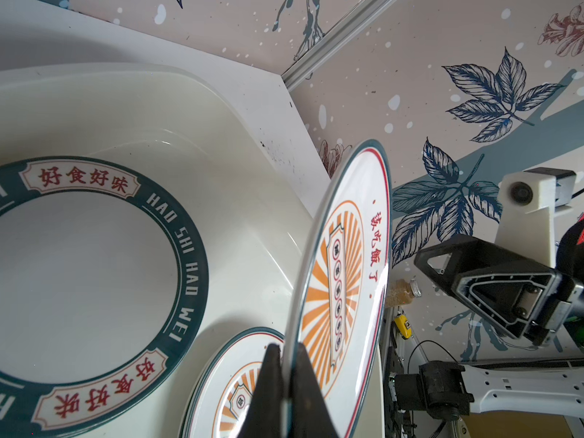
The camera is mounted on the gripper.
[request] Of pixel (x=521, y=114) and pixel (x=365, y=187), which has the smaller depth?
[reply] pixel (x=365, y=187)
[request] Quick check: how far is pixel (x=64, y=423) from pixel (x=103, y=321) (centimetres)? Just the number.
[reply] 5.8
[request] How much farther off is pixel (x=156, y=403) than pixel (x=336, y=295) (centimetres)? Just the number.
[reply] 5.5
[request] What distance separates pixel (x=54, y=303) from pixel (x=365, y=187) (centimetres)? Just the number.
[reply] 22.9
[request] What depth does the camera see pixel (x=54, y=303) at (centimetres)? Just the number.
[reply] 16.8
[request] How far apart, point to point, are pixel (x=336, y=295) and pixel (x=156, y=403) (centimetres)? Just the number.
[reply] 18.8
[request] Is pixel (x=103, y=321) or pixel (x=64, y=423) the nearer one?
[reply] pixel (x=64, y=423)
